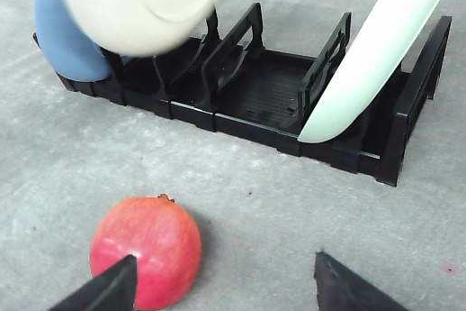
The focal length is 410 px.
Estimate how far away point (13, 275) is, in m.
0.35
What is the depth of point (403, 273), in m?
0.28
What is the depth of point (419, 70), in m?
0.29
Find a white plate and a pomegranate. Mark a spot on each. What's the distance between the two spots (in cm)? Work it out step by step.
White plate: pixel (146, 0), depth ≈ 27.4 cm
Pomegranate: pixel (147, 252), depth ≈ 26.3 cm
Offset in the image plane ≈ 16.7 cm
Depth offset = 27.4 - 26.3 = 1.1 cm
Total distance = √(offset in the image plane² + depth offset²) = √(16.7² + 1.1²) = 16.7 cm
